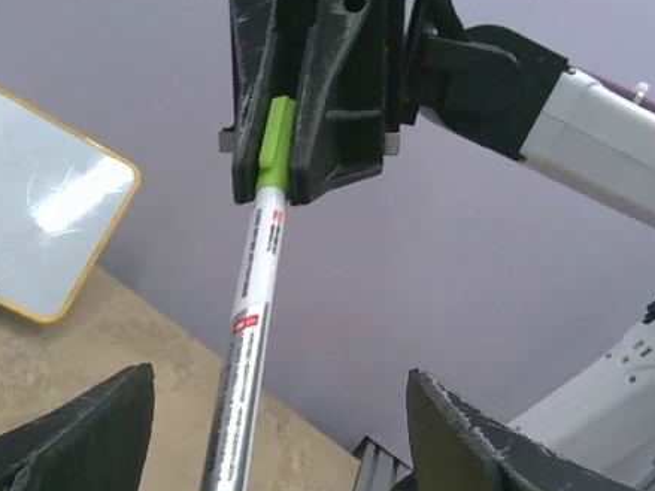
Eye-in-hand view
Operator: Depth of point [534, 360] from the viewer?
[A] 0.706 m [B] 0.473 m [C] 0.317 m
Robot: [A] 0.706 m
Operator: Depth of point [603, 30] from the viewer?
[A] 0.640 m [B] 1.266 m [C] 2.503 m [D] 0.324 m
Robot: [A] 0.640 m
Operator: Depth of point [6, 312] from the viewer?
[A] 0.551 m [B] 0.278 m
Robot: [A] 0.551 m
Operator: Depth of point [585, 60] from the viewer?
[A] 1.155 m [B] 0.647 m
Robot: [B] 0.647 m
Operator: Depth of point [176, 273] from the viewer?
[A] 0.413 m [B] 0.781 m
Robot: [B] 0.781 m
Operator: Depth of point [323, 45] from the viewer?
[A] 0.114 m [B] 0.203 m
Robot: [B] 0.203 m
